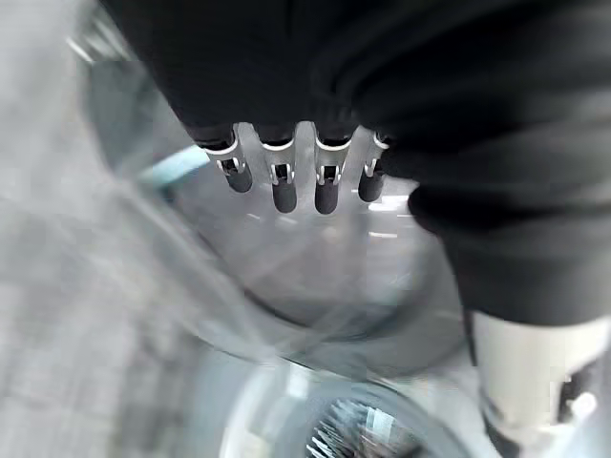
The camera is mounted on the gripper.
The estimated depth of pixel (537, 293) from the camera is sixty-one millimetres.
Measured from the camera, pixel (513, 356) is seventy millimetres away.
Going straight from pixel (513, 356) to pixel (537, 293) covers eighteen millimetres.
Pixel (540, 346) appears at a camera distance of sixty-six millimetres.
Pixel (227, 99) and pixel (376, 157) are seventy-four millimetres apart.
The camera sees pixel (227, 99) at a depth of eighty millimetres.
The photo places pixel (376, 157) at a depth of one hundred thirty-three millimetres.
